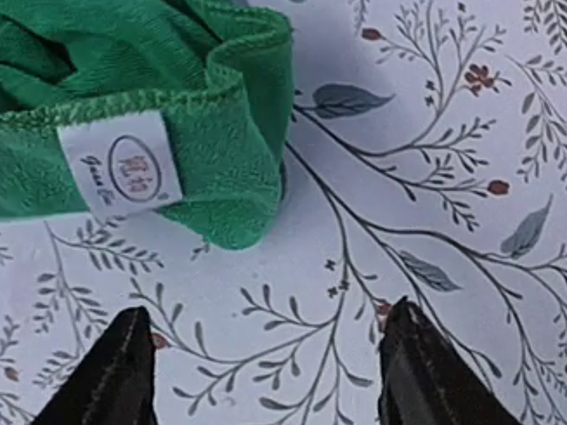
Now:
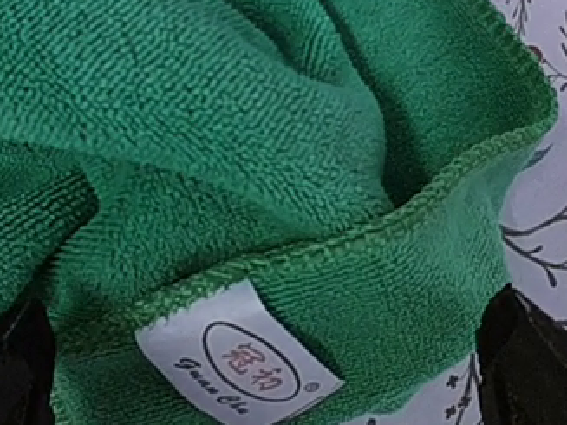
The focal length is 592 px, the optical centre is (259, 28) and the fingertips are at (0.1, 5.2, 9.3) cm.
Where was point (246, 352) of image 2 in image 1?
[137, 162]
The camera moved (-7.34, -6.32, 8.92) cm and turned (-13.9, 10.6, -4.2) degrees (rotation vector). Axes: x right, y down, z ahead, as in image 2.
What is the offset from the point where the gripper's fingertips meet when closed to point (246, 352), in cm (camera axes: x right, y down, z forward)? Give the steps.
Match in image 1: (137, 162)
Lens distortion: too large to triangulate
Depth by eye ≈ 9.6 cm
Right of the camera ≈ -0.2 cm
Down from the camera ≈ 5.8 cm
From the fingertips = (right, down, depth) - fingertips = (-0.2, 5.8, 9.6) - (0.1, 5.2, 9.3) = (-0.3, 0.6, 0.3) cm
Would the fingertips close on that exact spot? yes
